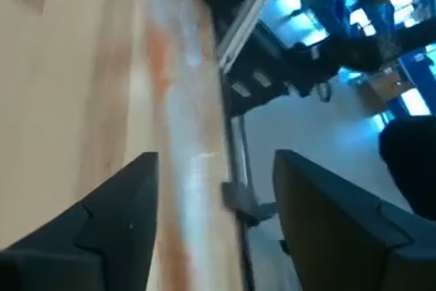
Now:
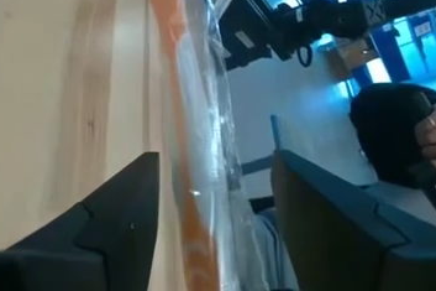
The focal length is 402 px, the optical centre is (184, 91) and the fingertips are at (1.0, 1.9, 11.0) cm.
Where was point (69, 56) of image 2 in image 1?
[88, 105]
